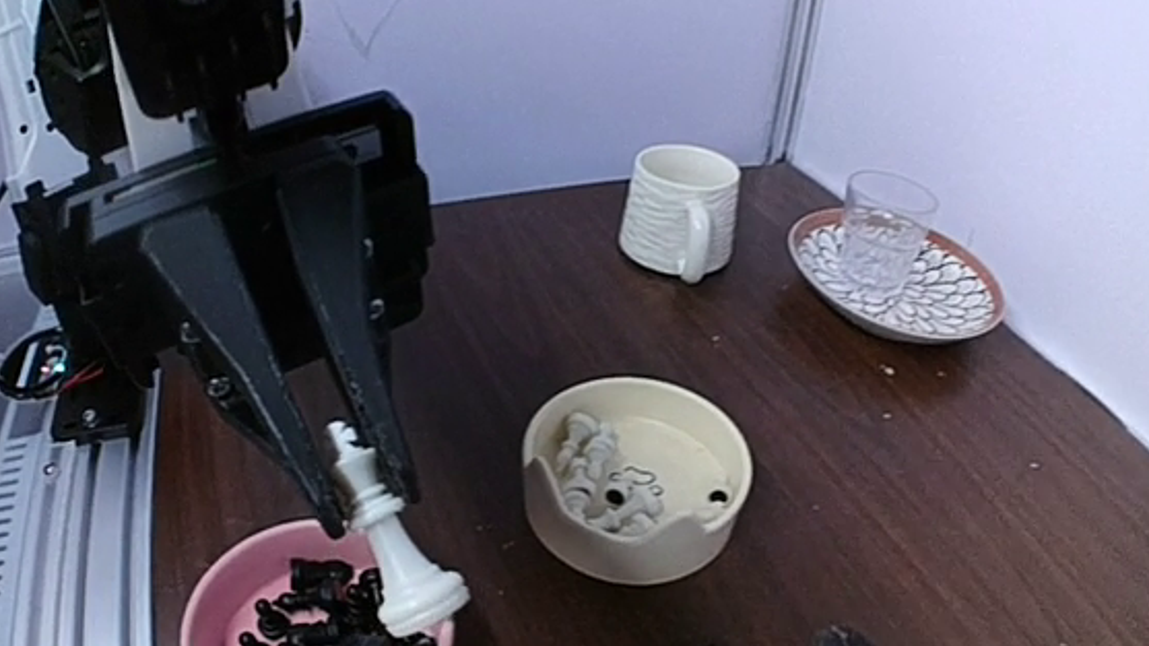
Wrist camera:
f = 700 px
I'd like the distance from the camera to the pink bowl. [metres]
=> Looks like 0.299 m.
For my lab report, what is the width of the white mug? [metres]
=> 0.094 m wide.
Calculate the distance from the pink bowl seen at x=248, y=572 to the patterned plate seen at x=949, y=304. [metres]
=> Looks like 0.588 m.
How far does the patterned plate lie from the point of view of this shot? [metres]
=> 0.585 m from the camera.
